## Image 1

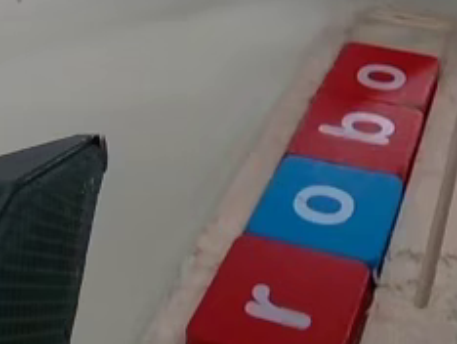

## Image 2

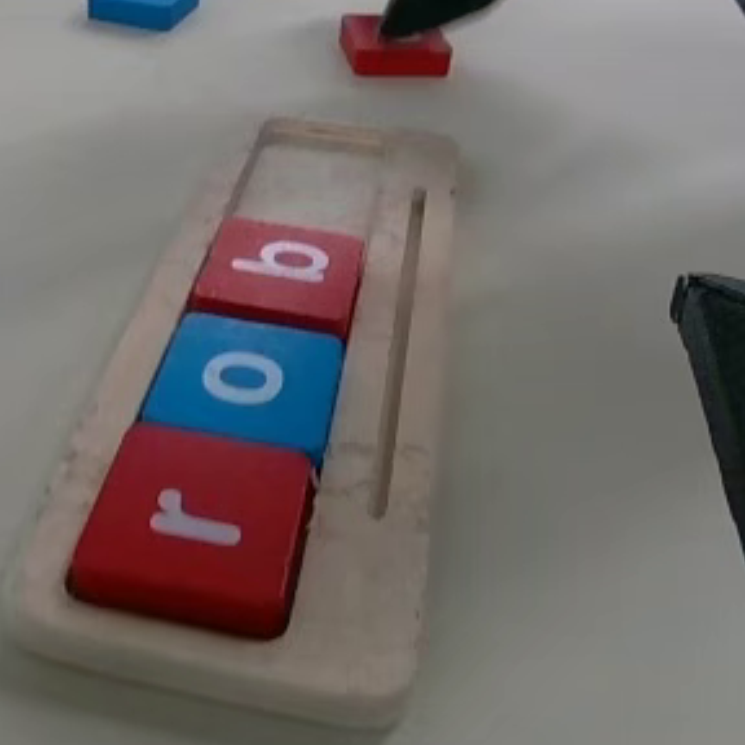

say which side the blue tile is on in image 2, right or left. Left
